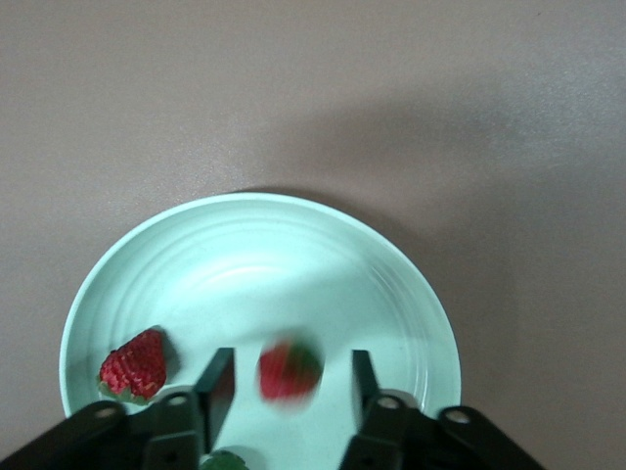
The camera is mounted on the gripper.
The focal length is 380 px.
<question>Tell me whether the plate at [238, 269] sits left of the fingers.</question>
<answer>yep</answer>
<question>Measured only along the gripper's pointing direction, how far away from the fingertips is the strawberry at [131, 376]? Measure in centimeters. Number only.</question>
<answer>1.9</answer>
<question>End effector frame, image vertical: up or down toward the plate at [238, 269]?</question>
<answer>up</answer>
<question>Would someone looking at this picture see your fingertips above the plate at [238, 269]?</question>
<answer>nope</answer>
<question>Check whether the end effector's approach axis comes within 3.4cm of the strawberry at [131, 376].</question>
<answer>nope</answer>
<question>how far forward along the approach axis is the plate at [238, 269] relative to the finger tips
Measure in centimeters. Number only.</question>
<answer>3.7</answer>
